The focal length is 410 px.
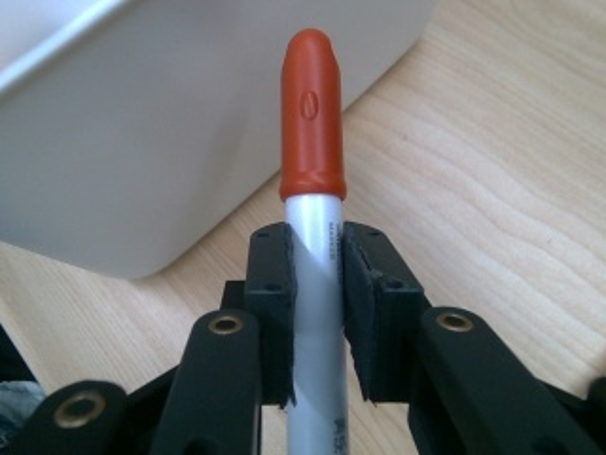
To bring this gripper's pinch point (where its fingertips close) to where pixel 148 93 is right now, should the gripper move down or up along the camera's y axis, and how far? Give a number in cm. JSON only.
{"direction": "up", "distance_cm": 4.3}

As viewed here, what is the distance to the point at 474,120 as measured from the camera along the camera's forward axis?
0.236 m

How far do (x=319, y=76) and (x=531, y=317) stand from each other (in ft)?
0.546

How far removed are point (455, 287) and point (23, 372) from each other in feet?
0.984

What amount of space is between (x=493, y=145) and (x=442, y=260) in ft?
0.239

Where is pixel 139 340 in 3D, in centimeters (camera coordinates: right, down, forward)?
(-8.4, 5.8, 20.7)

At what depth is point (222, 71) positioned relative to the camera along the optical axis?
0.417ft

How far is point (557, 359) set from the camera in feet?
0.642

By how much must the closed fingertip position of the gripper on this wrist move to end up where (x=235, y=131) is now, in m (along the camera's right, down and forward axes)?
(-0.029, -0.044, 0.046)

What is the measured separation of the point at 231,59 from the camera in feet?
0.413

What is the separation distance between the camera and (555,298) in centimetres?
20.4

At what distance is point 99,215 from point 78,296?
103 millimetres

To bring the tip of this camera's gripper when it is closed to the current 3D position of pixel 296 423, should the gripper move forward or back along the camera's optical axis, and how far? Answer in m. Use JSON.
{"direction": "back", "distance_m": 0.025}

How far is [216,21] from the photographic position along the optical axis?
110mm

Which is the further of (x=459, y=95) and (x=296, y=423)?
(x=459, y=95)

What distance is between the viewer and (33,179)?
0.343 feet

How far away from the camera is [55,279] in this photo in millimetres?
219

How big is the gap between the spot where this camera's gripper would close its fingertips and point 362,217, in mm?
113

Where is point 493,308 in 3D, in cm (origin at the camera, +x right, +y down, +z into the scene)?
(9.2, 3.9, 20.4)

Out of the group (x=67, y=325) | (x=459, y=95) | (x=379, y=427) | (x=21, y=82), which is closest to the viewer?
(x=21, y=82)

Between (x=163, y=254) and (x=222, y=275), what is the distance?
1.36 inches

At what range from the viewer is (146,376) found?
201mm

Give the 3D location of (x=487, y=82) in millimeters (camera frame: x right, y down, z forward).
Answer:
(106, -84, 243)

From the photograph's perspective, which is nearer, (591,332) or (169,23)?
(169,23)

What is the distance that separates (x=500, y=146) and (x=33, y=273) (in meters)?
0.268

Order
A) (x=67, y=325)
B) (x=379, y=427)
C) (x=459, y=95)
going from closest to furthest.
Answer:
(x=379, y=427) < (x=67, y=325) < (x=459, y=95)

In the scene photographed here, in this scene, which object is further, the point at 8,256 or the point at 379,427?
the point at 8,256
